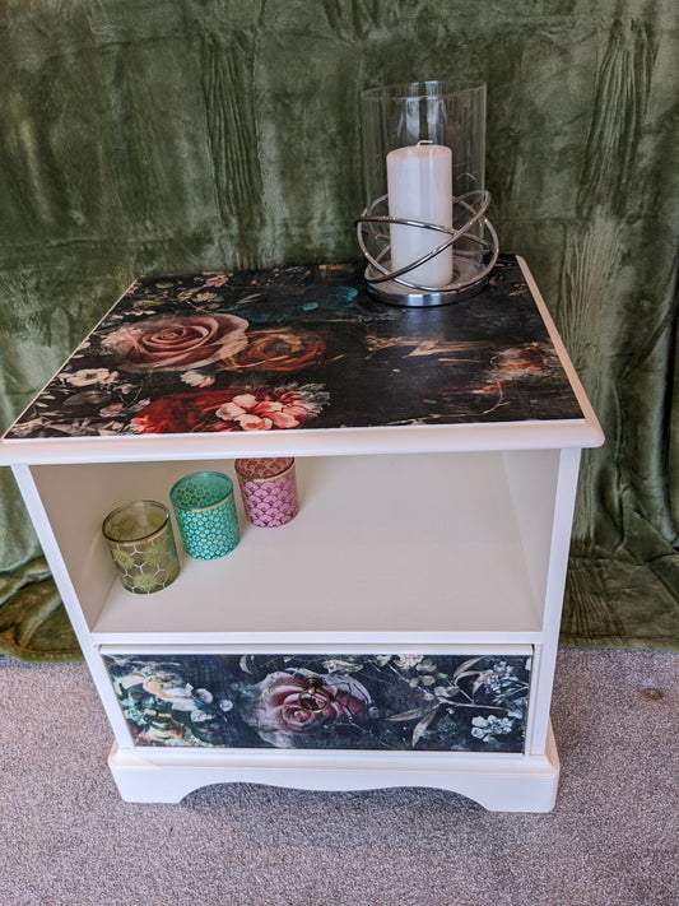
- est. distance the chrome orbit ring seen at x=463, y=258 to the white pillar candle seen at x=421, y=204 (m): 0.11
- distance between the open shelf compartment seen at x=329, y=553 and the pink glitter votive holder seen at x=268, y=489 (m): 0.09
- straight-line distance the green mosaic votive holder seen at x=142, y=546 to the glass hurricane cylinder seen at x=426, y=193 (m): 0.43
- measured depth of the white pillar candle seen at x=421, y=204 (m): 1.11
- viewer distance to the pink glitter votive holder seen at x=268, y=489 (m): 1.17
